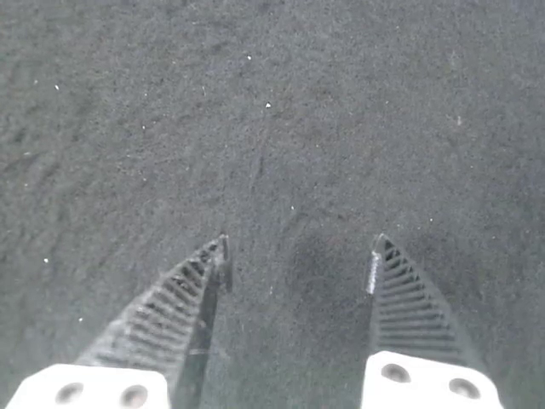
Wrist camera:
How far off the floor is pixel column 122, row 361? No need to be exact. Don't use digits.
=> Eight centimetres.
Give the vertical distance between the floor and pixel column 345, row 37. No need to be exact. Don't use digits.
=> Zero centimetres.
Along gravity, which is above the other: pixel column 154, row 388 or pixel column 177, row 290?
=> Pixel column 154, row 388.
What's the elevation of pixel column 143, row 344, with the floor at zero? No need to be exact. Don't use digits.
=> Eight centimetres.
